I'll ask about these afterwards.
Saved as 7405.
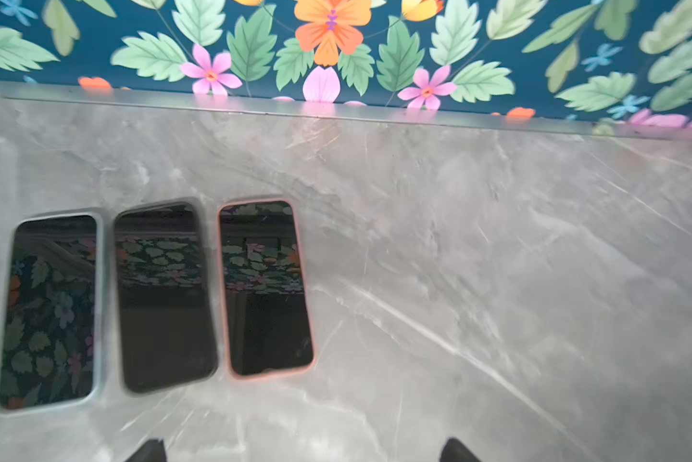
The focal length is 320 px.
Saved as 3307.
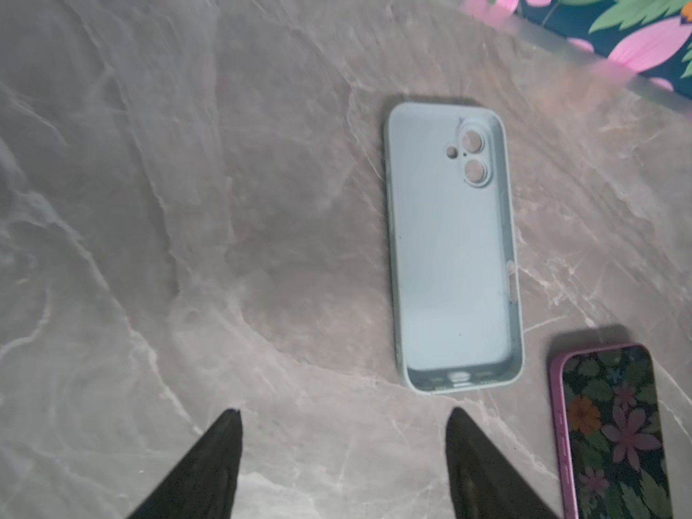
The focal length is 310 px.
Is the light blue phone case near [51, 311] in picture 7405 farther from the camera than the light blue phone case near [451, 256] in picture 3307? yes
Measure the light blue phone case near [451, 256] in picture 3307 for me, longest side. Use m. 0.160 m
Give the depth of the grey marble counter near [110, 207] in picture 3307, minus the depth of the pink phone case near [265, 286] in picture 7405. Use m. -0.132 m
